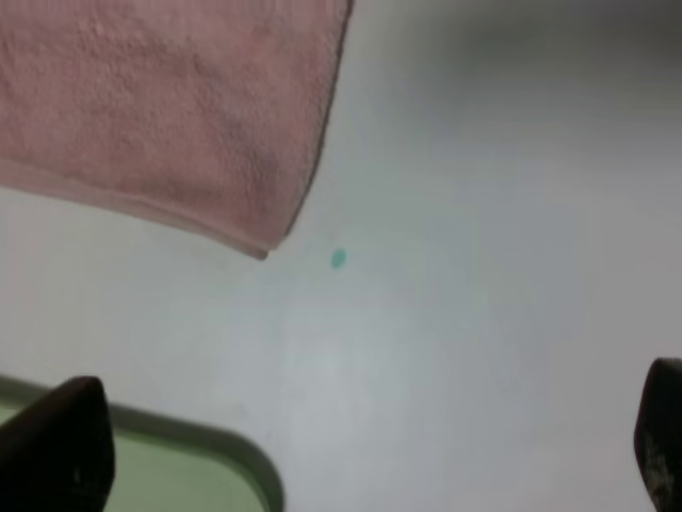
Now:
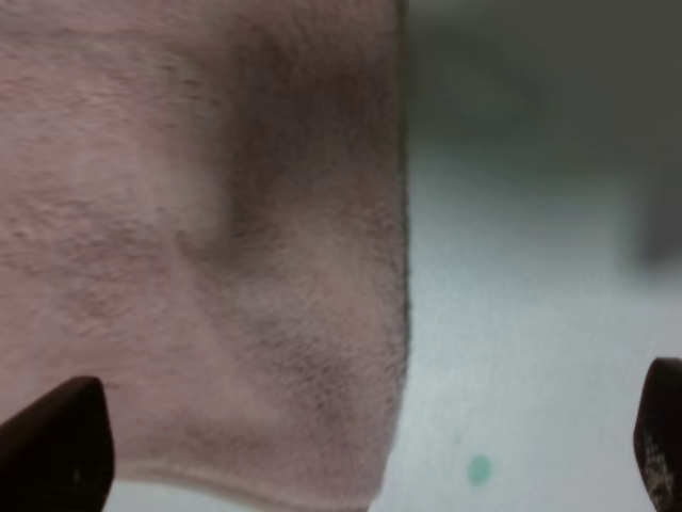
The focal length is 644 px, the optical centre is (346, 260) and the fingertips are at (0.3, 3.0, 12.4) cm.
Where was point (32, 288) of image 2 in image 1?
[93, 64]
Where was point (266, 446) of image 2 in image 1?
[217, 194]
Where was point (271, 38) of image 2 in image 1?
out of view
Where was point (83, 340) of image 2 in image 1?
[117, 104]
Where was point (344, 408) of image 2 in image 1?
[269, 185]
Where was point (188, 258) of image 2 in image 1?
[197, 72]
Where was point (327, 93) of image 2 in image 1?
out of view
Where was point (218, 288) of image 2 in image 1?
[211, 94]
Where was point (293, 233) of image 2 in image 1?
[266, 71]
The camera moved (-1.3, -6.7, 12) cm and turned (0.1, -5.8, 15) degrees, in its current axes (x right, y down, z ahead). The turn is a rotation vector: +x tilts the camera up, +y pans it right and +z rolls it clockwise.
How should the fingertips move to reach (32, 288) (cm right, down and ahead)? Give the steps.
Match in image 1: (93, 64)
Lens distortion: small
With the camera's turn undone = (93, 64) rotated by (-0.1, 5.8, -15) degrees = (125, 134)
Disparity in y = 134 - 288 = -154 px
Pixels from centre = 134 - 260 = -126 px
Depth = (focal length × move down - pixels from centre × move ahead) / disparity = (644 × (-6.7) - (-126) × 12) / (-154) = (-4314.8 - (-1512)) / (-154) = -2802.8 / (-154) = 18.2 cm
Right of the camera = (x - centre x) × depth / focal length = (32 - 346) × 18.2 / 644 = -8.9 cm
Down from the camera = (y - centre y) × depth / focal length = (288 - 260) × 18.2 / 644 = 0.8 cm
Offset = (right, down, depth) - fingertips = (-8.9, 0.8, 18.2) - (0.3, 3.0, 12.4) = (-9.2, -2.2, 5.8) cm
Between the fingers? no
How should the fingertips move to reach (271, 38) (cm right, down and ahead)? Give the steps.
Match in image 1: out of view, so can't triangulate
Estimated depth ≈ 15.6 cm
Right of the camera = (x - centre x) × depth / focal length = (271 - 346) × 15.6 / 644 = -1.8 cm
Down from the camera = (y - centre y) × depth / focal length = (38 - 260) × 15.6 / 644 = -5.4 cm
Offset = (right, down, depth) - fingertips = (-1.8, -5.4, 15.6) - (0.3, 3.0, 12.4) = (-2.1, -8.4, 3.2) cm
Between the fingers? no
